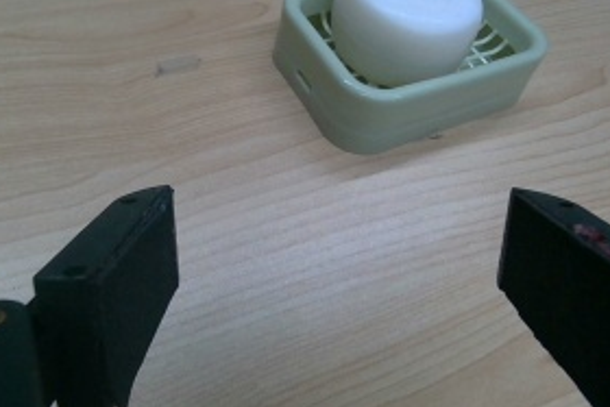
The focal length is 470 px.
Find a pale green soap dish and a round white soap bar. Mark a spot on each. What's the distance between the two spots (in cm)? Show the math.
Pale green soap dish: pixel (373, 118), depth: about 20.1 cm
Round white soap bar: pixel (408, 5), depth: about 20.0 cm
Offset across the image: about 5.0 cm
Depth offset = 20.1 - 20.0 = 0.1 cm
Straight-line distance = sqrt(offset across the image^2 + depth offset^2) = sqrt(5.0^2 + 0.1^2) = 5.0 cm
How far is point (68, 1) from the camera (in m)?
0.25
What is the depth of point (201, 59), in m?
0.24
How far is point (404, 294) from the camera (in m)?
0.18
